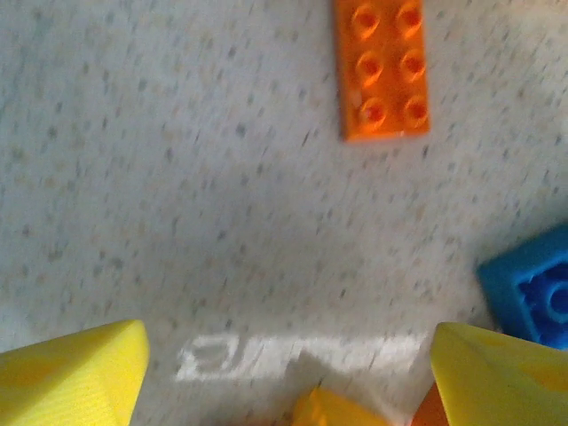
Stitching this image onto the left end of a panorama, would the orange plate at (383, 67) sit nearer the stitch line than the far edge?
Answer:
Yes.
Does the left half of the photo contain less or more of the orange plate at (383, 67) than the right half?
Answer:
Less.
